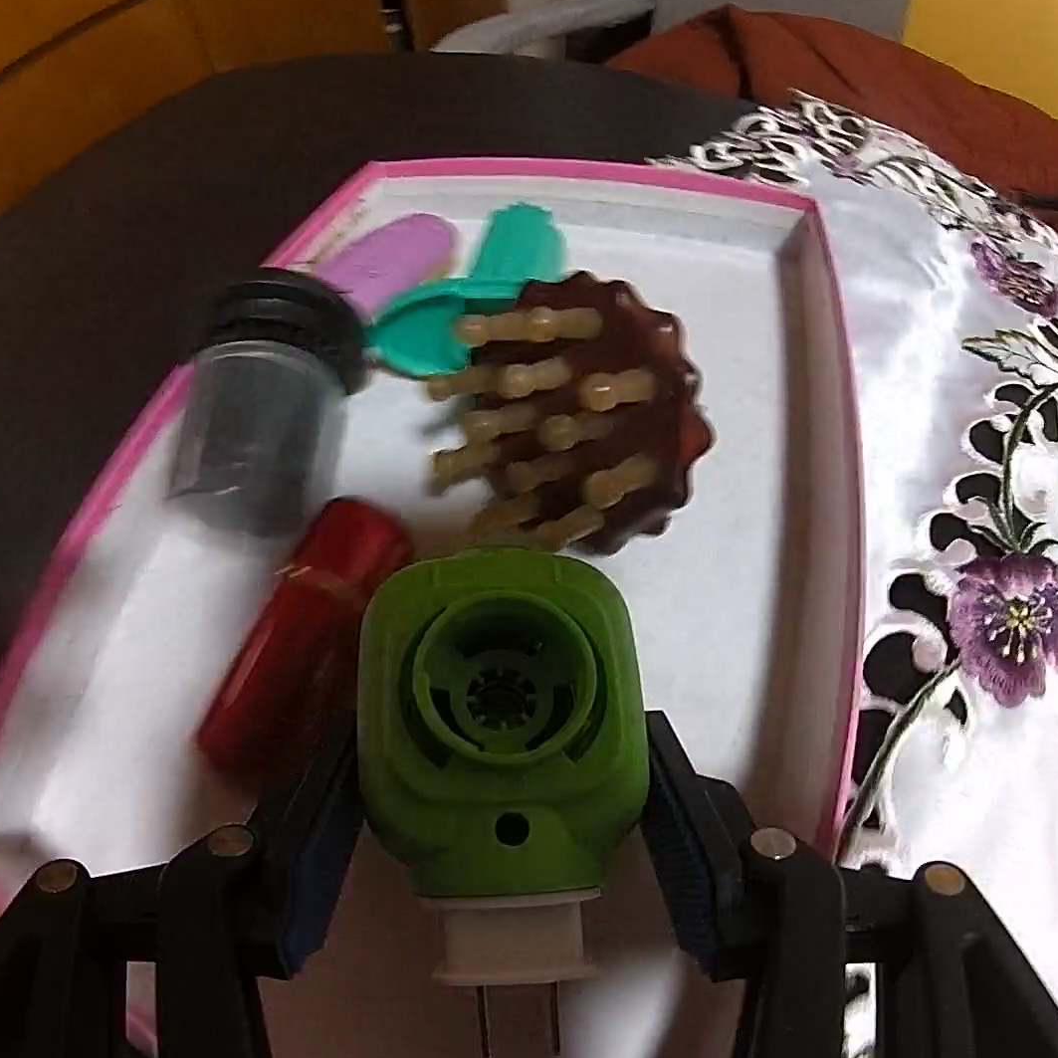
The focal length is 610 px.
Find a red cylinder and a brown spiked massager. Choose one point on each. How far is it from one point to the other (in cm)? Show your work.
Red cylinder: pixel (294, 672), depth ≈ 12.8 cm
Brown spiked massager: pixel (587, 429), depth ≈ 11.8 cm
Offset across the image ≈ 8.0 cm
Depth offset = 12.8 − 11.8 = 1.0 cm
Straight-line distance = √(offset across the image² + depth offset²) = √(8.0² + 1.0²) = 8.1 cm
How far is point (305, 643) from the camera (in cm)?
12.8
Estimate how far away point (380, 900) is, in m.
0.119
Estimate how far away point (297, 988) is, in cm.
10.9
